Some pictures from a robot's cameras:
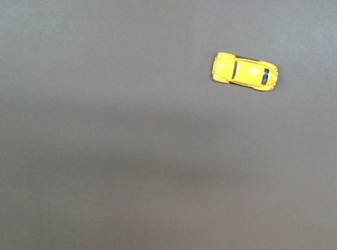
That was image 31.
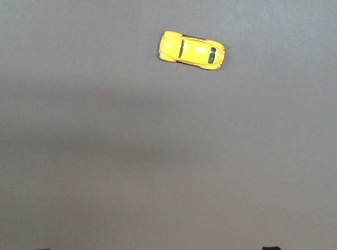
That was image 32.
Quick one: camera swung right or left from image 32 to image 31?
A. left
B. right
A

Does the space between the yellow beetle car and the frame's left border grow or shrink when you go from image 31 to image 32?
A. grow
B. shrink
B

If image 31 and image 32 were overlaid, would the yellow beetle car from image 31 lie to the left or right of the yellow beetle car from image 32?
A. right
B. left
A

